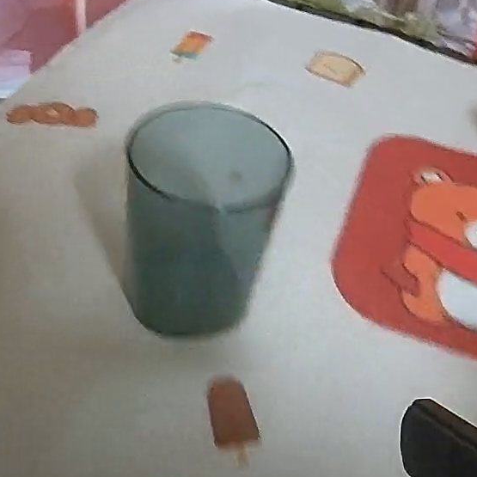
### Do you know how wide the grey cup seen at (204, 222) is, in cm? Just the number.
6.2

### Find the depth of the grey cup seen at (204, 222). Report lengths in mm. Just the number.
247

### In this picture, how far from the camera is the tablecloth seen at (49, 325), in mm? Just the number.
304

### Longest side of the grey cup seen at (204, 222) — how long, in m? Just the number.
0.109

